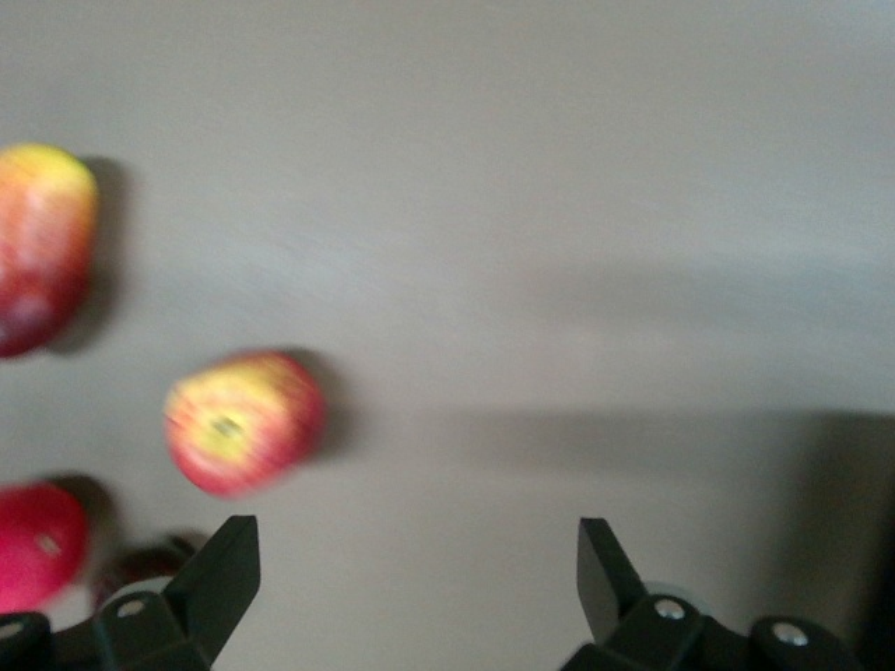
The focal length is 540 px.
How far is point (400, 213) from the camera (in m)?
0.299
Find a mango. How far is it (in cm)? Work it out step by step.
Pixel: (42, 243)
Opposite edges: (48, 146), (48, 341)
Apparent size = 341 − 146 = 195 px
Physical size ≈ 10.3 cm
Depth = focal length × physical size / apparent size = 540 × 10.3 / 195 = 28.5 cm
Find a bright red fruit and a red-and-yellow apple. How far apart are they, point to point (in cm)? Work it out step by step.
Bright red fruit: at (37, 545), depth ≈ 28.7 cm
Red-and-yellow apple: at (241, 424), depth ≈ 25.2 cm
Offset in the image plane ≈ 14.2 cm
Depth offset = 28.7 − 25.2 = 3.5 cm
Total distance = √(offset in the image plane² + depth offset²) = √(14.2² + 3.5²) = 14.6 cm
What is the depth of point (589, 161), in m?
0.287
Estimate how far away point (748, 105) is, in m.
0.276
